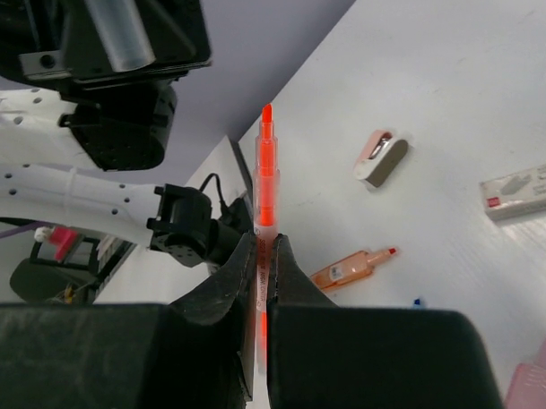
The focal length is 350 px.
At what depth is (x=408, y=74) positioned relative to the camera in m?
0.43

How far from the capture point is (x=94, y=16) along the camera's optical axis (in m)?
0.08

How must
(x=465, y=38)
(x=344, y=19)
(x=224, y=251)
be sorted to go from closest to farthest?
(x=465, y=38) < (x=224, y=251) < (x=344, y=19)

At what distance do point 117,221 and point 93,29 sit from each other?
1.100 feet

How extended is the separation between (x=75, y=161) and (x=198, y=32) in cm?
20.2

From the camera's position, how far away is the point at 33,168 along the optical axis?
0.39 m

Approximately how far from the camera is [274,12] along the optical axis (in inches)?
23.87

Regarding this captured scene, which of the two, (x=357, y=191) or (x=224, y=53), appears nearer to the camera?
(x=357, y=191)

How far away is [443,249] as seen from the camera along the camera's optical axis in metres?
0.31

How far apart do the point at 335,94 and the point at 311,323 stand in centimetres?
52.5

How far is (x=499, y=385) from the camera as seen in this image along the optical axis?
0.799 ft

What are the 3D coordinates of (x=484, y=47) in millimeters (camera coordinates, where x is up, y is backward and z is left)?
(165, -359, -223)

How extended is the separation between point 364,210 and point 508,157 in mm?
149

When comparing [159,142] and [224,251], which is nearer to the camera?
[159,142]

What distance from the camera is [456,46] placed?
0.39 meters

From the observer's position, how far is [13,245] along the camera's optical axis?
2399 mm

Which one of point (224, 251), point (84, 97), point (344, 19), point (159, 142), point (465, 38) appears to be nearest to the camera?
point (84, 97)

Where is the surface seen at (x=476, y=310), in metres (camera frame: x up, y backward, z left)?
(-0.083, -0.272, -0.160)

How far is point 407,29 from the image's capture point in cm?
46.0

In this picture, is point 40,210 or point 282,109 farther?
point 282,109

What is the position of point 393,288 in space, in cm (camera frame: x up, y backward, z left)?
(-8.0, -33.2, -11.4)

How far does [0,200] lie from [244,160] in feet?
1.24

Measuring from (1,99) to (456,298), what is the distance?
407mm
